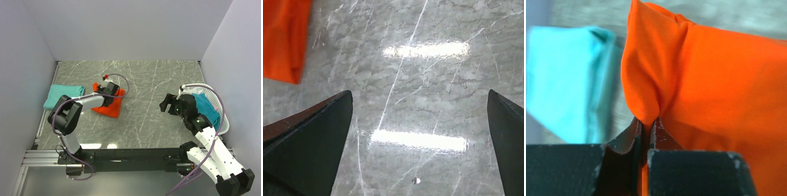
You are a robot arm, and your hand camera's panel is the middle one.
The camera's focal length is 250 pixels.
Measured at the fingertips, my distance to the orange shirt at pixel 265,36 is 35.1 cm.
